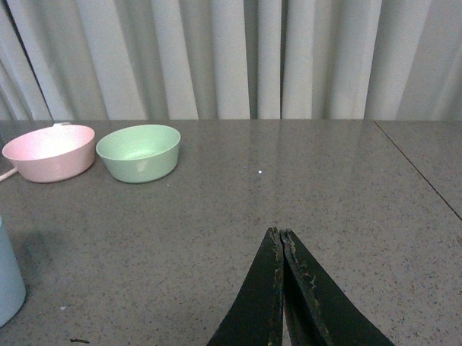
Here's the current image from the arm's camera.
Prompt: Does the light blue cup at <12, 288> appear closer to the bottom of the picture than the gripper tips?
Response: Yes

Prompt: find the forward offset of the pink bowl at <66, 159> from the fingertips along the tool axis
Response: About 0.288 m

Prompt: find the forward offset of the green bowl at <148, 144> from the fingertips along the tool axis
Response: About 0.371 m

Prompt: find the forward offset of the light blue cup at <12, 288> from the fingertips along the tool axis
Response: About 0.087 m

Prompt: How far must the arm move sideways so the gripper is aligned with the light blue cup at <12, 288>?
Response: 0.198 m to the left

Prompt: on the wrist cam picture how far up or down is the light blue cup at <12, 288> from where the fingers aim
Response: 0.140 m down

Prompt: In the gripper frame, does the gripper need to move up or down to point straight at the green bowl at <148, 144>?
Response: Down

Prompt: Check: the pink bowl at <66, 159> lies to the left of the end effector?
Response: Yes

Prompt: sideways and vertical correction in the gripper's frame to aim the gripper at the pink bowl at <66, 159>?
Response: 0.253 m to the left and 0.128 m down

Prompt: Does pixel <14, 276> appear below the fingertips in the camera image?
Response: Yes

